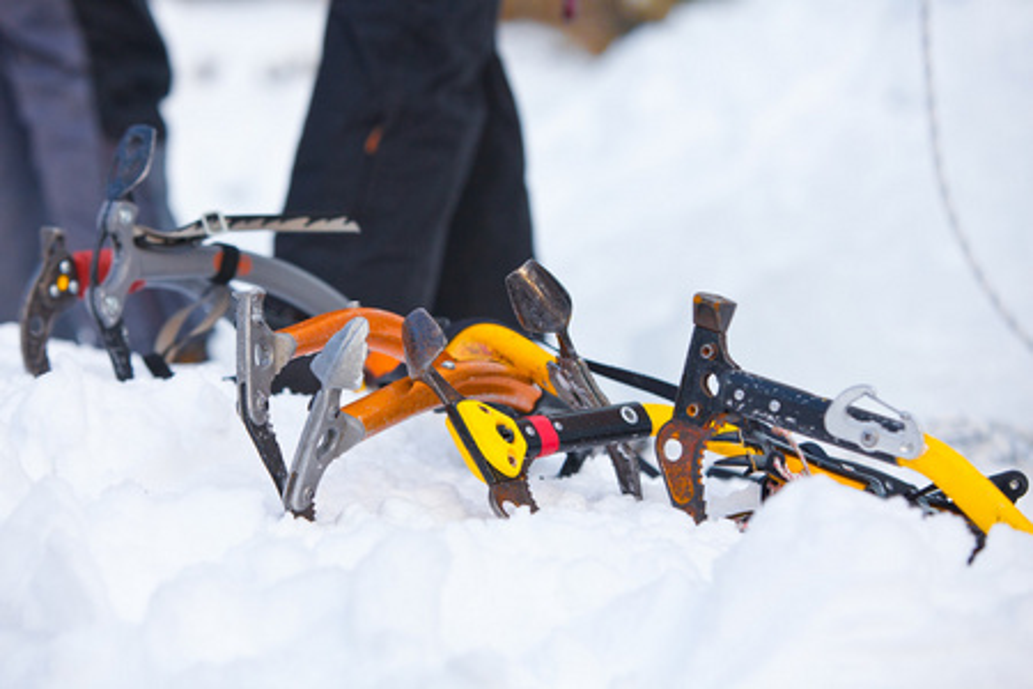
[INFO] the curved metal blade at (47, 299) span: 0.17 meters
[INFO] larger camera distance the ice axe at (568, 366) or the curved metal blade at (47, 299): the curved metal blade
[INFO] distance camera to the orange handle at (425, 398): 1.82 meters
[INFO] gripper opening for the orange handle at (425, 398): 0.04 meters
